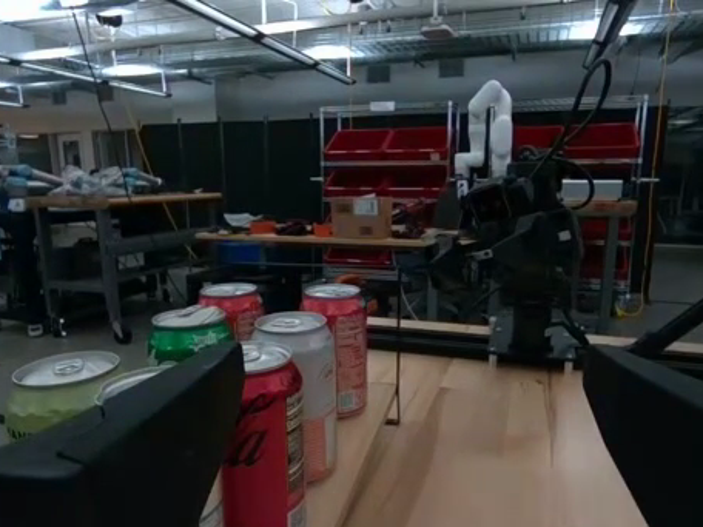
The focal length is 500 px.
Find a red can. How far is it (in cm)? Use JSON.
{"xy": [264, 463], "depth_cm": 28.4}
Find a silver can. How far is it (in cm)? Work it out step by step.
Location: (298, 330)
Edges: (284, 313), (335, 450)
Size in pixels = √((335 - 284)² + (450 - 313)²) = 146 px
Actual size ≈ 11.3 cm
Depth = focal length × actual size / size in pixels = 500 × 11.3 / 146 = 38.7 cm
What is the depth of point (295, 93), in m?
5.064
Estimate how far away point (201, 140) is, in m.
4.542
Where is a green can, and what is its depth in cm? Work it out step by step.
Location: (191, 328)
Edges: (149, 342), (225, 323)
Size in pixels = √((225 - 149)² + (342 - 323)²) = 78 px
Actual size ≈ 5.7 cm
Depth = focal length × actual size / size in pixels = 500 × 5.7 / 78 = 36.5 cm
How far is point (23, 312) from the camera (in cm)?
339.9
